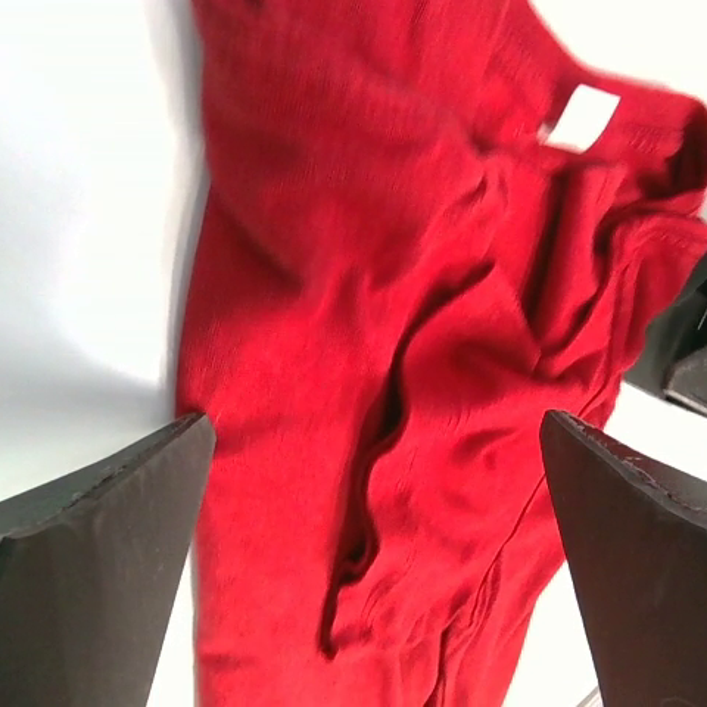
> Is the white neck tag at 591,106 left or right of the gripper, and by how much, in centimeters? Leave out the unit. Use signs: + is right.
+8.0
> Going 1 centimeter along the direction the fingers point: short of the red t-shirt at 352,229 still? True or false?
true
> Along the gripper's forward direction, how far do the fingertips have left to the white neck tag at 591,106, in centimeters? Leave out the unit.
12.0
